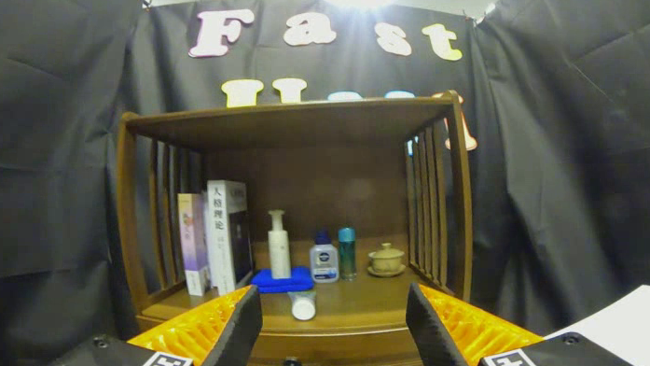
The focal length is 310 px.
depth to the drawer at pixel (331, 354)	399mm
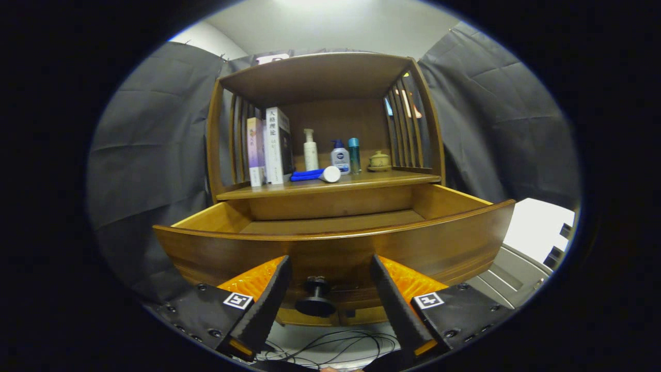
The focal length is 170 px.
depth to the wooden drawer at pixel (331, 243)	148mm
